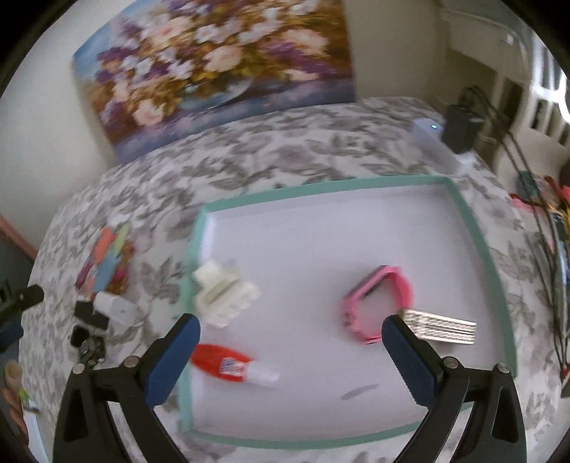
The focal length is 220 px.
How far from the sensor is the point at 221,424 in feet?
0.468

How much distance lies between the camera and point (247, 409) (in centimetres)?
14.8

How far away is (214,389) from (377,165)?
31.8 centimetres

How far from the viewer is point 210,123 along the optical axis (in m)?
0.389

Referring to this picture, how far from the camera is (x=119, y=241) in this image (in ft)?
0.676

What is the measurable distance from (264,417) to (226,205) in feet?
0.702

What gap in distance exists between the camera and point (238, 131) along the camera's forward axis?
0.359 meters

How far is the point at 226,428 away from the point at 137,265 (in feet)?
0.755

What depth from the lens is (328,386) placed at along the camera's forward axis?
0.149 metres

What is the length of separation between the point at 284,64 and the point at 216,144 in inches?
8.10

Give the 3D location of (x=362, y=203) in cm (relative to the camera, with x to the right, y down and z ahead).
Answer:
(8.1, -5.2, 22.8)

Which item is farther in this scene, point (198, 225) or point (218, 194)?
point (218, 194)

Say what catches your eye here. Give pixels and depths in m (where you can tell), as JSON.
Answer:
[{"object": "gold patterned lighter", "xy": [440, 326], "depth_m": 0.132}, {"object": "teal-rimmed white tray", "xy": [477, 231]}, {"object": "red tube", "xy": [231, 365], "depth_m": 0.151}, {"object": "black adapter", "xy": [459, 123]}, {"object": "pink watch", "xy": [379, 301], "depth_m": 0.175}]

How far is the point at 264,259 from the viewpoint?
21.5 cm

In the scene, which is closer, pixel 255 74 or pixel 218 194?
pixel 218 194

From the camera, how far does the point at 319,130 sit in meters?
0.318

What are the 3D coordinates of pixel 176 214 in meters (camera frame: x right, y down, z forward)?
(-0.157, -0.050, 0.276)

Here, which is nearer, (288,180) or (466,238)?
(466,238)
